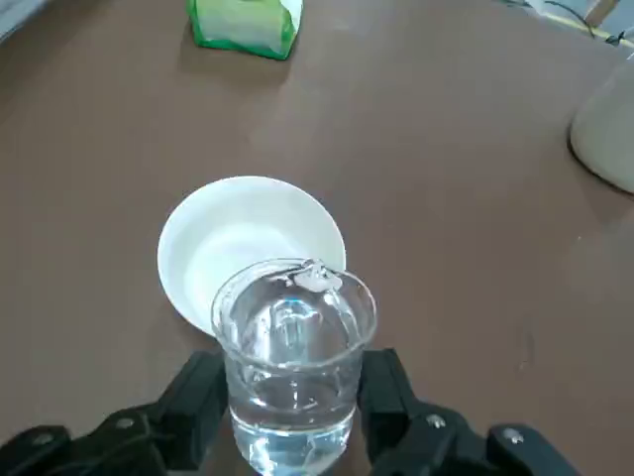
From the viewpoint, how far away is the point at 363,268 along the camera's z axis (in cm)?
30.9

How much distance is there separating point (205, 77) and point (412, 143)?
0.713 ft

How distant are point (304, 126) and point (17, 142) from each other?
0.237m

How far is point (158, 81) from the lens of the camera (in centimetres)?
36.1

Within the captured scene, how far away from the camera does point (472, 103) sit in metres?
0.448

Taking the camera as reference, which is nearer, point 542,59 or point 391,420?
point 391,420

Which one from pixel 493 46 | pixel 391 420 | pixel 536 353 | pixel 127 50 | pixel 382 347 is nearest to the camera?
pixel 391 420

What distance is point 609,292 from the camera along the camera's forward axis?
354 millimetres

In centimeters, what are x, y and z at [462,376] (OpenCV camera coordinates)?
(10.5, 9.9, 28.3)

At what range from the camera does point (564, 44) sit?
570mm

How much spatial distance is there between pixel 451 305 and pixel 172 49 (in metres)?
0.364

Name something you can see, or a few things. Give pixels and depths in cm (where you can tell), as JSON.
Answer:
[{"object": "measuring cup", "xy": [293, 348]}, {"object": "white bowl", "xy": [248, 244], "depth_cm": 29.3}]

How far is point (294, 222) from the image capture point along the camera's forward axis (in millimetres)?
287

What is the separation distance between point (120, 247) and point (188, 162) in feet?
0.303

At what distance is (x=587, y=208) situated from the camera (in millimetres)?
404

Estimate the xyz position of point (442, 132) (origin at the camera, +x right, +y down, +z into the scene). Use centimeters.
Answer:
(13.2, -11.8, 41.2)

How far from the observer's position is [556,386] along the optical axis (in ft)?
0.969

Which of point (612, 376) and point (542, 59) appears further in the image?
point (542, 59)
